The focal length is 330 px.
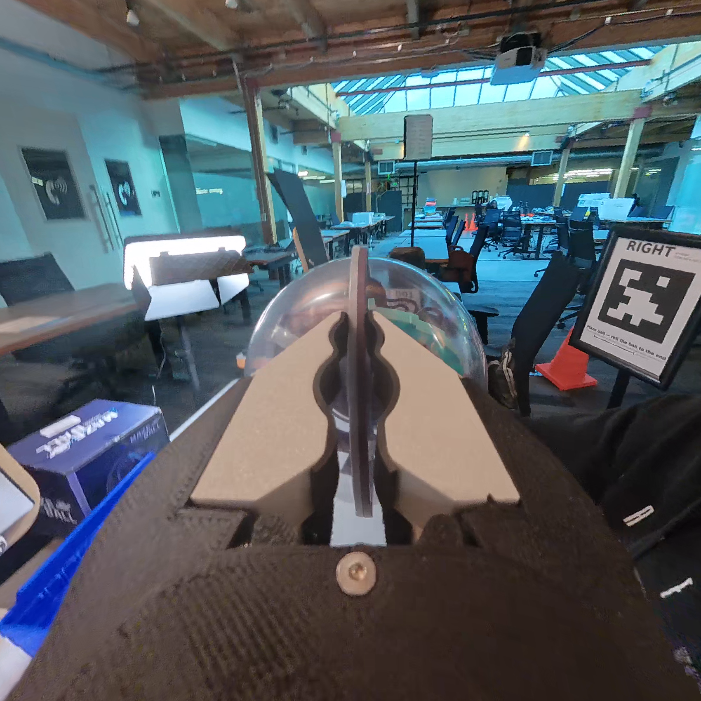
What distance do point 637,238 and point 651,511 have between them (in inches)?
24.34

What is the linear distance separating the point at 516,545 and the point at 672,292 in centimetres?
88.8

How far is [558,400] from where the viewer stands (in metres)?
2.17

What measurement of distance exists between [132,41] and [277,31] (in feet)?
6.37

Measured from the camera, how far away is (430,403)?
0.284 ft

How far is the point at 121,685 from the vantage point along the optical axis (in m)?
0.04

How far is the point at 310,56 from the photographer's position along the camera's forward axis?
4581 millimetres

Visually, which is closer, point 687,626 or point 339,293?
point 339,293

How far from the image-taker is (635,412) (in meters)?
0.45

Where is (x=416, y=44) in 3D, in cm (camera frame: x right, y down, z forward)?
(87.2, -399.2, 427.7)

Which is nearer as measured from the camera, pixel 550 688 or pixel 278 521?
pixel 550 688

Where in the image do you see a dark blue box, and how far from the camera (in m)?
(91, 443), 0.555 m

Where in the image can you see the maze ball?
(417, 302)

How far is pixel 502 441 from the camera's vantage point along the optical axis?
0.08m

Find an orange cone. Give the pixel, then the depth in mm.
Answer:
(567, 361), 2290 mm

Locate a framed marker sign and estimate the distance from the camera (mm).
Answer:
(644,306), 713 mm

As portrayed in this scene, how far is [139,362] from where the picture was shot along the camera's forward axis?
2.94 m

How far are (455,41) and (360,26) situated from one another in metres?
1.27

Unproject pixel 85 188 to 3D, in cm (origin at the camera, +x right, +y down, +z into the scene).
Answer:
(-347.5, -212.3, 444.3)

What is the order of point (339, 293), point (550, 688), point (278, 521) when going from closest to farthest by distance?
1. point (550, 688)
2. point (278, 521)
3. point (339, 293)

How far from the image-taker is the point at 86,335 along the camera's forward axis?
1970 mm
